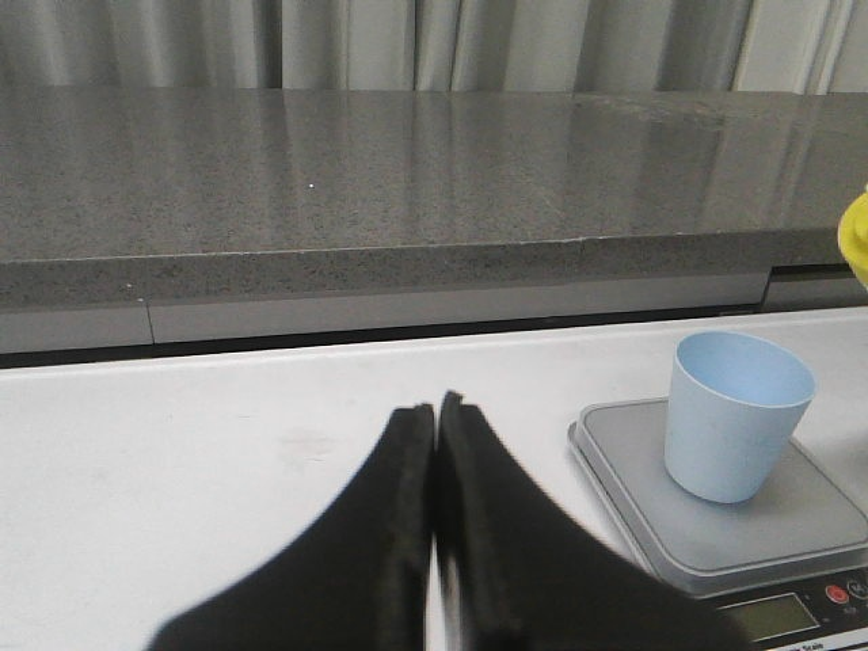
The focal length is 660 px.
i need the depth for the scale
Answer in mm.

366 mm

Camera-to-cup at <730, 380> range in mm?

407 mm

Compute the real length of the cup at <730, 380>. Answer in mm.

100 mm

